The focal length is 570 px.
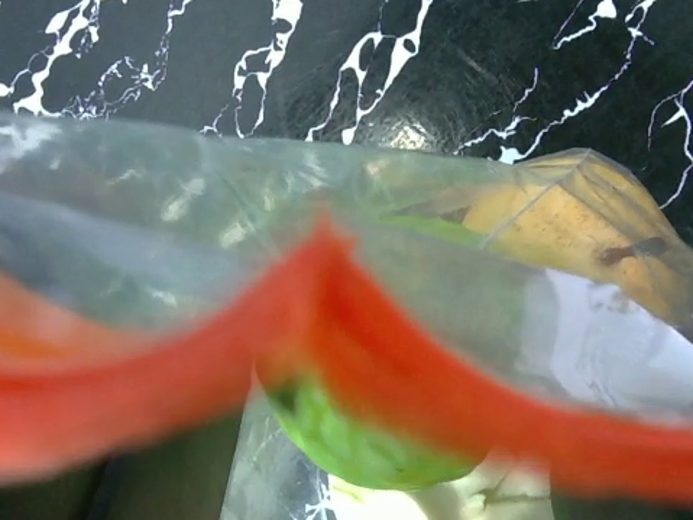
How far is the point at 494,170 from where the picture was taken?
0.793 feet

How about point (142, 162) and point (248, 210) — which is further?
point (142, 162)

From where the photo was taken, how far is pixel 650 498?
7.8 cm

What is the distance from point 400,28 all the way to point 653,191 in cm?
12.9

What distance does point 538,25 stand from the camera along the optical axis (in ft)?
0.77

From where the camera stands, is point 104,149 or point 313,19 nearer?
point 313,19

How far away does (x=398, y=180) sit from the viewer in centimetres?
25.5

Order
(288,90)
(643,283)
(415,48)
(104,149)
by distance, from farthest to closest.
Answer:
(104,149) > (288,90) > (415,48) > (643,283)

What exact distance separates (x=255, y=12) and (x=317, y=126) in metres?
0.06

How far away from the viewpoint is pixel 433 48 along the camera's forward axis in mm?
248

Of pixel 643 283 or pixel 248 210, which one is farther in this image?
pixel 248 210

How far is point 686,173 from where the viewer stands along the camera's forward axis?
217 mm

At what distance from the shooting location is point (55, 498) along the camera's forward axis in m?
0.07

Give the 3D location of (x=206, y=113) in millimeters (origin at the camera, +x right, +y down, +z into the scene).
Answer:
(-67, -71, 285)

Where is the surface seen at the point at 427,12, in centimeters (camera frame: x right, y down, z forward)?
(3.5, -10.7, 24.8)

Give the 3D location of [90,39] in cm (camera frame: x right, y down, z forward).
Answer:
(-12.9, -11.1, 30.3)

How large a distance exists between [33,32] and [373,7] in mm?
184

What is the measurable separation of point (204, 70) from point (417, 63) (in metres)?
0.10

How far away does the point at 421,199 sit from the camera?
251mm

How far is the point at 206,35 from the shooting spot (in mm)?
282

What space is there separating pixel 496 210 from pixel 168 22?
0.18 m

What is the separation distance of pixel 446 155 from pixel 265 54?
0.10 meters

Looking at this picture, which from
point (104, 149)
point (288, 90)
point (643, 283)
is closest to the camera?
point (643, 283)
